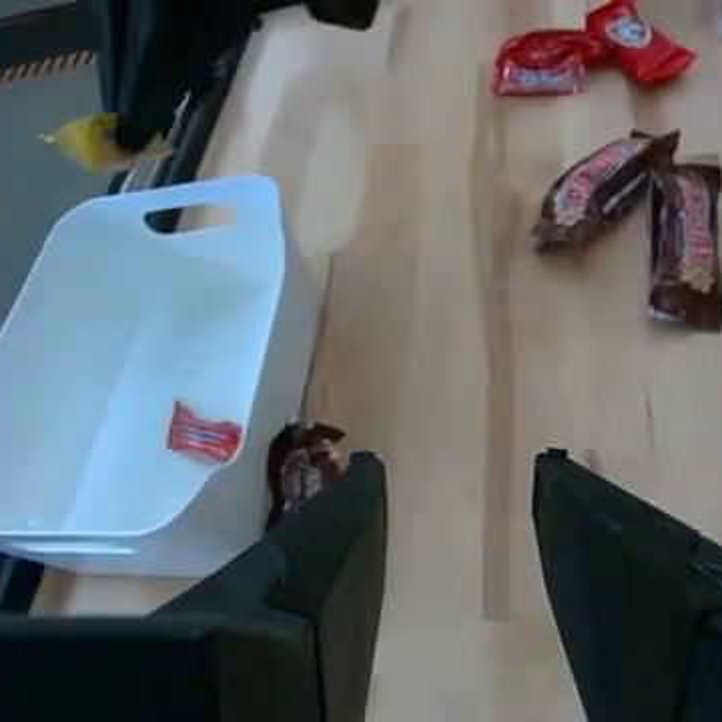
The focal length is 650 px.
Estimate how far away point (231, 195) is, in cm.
34.5
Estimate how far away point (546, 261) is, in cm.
36.1
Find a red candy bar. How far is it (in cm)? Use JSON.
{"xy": [203, 438], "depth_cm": 33.5}
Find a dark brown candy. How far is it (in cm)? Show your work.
Pixel: (600, 189)
Endpoints: (536, 240), (670, 132)
Size in the image = √((670 - 536)² + (240 - 132)²) = 172 px
Actual size ≈ 9.7 cm
Distance = focal length × actual size / size in the image = 650 × 9.7 / 172 = 36.7 cm
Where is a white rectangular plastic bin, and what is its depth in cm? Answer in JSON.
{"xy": [159, 319], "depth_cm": 40.6}
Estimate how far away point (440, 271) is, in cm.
37.7
